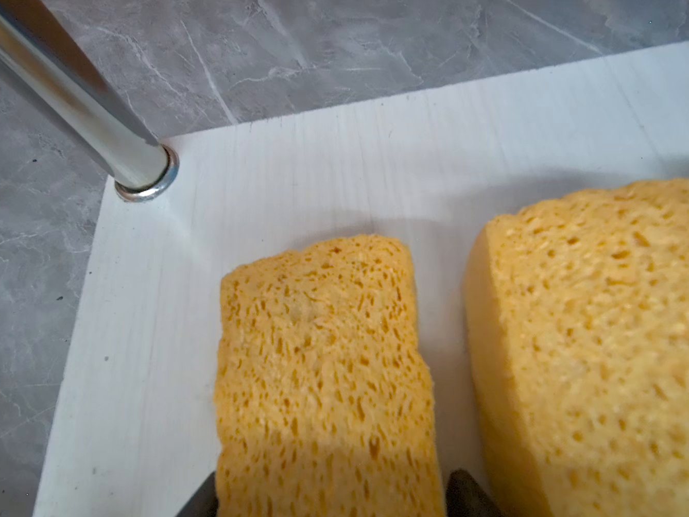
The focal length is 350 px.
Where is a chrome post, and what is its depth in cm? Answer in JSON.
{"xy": [3, 24], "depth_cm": 10.0}
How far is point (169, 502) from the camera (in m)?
0.109
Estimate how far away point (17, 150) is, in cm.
28.2
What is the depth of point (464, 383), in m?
0.109
